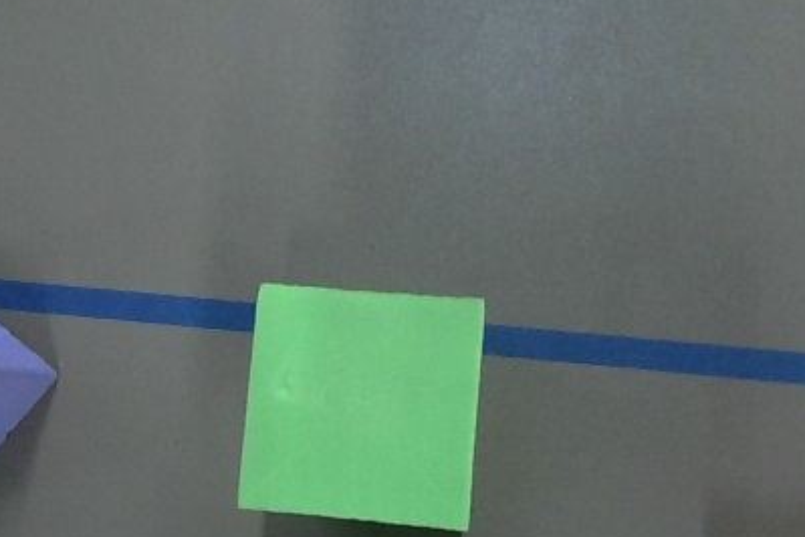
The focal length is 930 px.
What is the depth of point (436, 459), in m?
0.221
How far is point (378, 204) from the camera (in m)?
0.288
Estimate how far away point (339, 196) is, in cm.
28.9
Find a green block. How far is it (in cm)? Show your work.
Pixel: (364, 378)
Opposite edges: (248, 398), (475, 415)
Span in pixels = sqrt((475 - 248)**2 + (415 - 398)**2) = 228 px
Real span ~ 5.5 cm
Distance from the camera = focal length * real span / span in pixels = 930 * 5.5 / 228 = 22.4 cm
